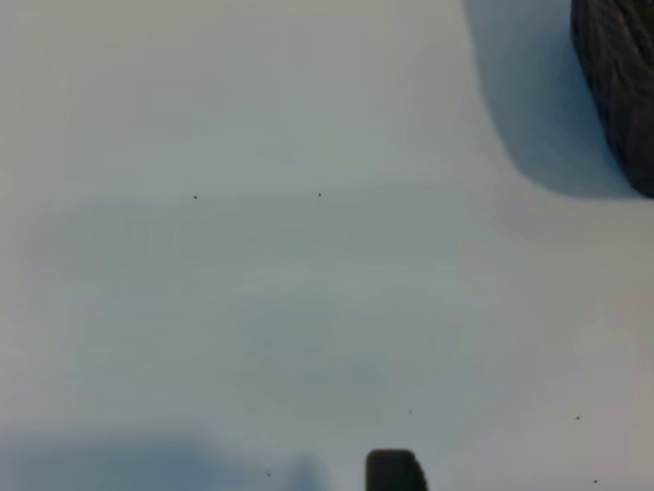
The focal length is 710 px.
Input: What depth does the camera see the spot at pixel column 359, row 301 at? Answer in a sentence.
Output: The depth of the spot at pixel column 359, row 301 is 28.8 cm.
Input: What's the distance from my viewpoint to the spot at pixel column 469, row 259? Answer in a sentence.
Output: Measured from the camera, the spot at pixel column 469, row 259 is 30.0 cm away.
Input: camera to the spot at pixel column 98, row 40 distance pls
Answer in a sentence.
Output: The distance between the camera and the spot at pixel column 98, row 40 comes out to 35.7 cm.
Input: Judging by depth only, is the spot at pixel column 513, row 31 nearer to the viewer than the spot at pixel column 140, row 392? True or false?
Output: false
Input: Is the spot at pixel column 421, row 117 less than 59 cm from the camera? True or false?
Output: true
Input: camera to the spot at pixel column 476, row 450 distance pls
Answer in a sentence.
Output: In camera coordinates, the spot at pixel column 476, row 450 has a depth of 25.9 cm.
